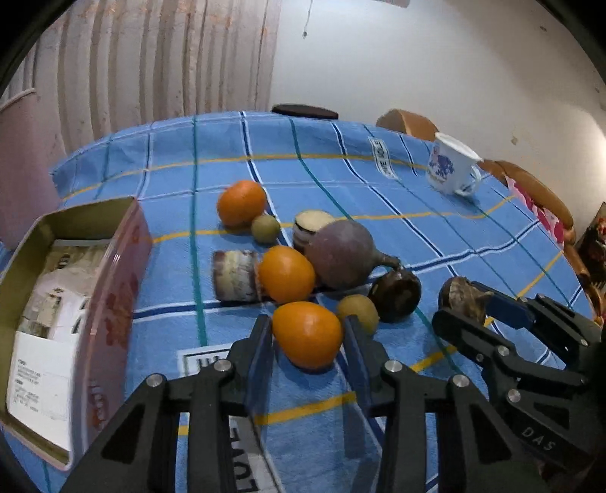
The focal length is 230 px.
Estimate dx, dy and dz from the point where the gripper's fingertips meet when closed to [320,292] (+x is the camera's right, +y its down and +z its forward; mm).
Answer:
(12, -12, 36)

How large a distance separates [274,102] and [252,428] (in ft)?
8.890

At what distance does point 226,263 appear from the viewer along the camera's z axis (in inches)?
5.32

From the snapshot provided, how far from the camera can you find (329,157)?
1.137 feet

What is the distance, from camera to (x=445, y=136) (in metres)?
0.346

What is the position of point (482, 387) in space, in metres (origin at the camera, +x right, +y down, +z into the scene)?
(0.132, 0.094, 0.116)

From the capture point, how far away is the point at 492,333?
0.086 m

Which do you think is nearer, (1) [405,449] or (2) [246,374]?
(1) [405,449]

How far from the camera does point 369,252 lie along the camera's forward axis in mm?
147

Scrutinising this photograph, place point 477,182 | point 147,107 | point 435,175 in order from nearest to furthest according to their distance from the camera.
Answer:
1. point 477,182
2. point 435,175
3. point 147,107

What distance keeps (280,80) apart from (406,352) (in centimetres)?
268.3

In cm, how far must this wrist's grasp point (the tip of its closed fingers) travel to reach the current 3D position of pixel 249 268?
4.5

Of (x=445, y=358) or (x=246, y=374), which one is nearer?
(x=246, y=374)

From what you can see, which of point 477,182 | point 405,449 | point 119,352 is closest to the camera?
point 405,449

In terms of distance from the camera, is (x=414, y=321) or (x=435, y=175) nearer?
(x=414, y=321)

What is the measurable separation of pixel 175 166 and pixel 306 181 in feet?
0.621

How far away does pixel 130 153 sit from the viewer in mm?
253

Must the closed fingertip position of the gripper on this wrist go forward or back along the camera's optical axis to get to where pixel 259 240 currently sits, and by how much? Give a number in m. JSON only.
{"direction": "forward", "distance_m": 0.059}

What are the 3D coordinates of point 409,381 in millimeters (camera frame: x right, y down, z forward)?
(36, 41, 67)

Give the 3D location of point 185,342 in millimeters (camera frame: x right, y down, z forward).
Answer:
(-73, 49, 123)

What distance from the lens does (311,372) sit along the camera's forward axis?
0.124 meters

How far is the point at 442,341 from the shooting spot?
5.77 inches

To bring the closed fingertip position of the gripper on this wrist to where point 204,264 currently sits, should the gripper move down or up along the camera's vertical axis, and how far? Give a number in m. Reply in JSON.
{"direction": "up", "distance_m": 0.033}

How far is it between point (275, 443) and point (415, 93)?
275.0 cm

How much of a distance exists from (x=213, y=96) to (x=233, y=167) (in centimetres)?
154.5

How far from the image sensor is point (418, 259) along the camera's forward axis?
20.9cm

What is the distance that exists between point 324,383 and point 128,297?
0.458ft
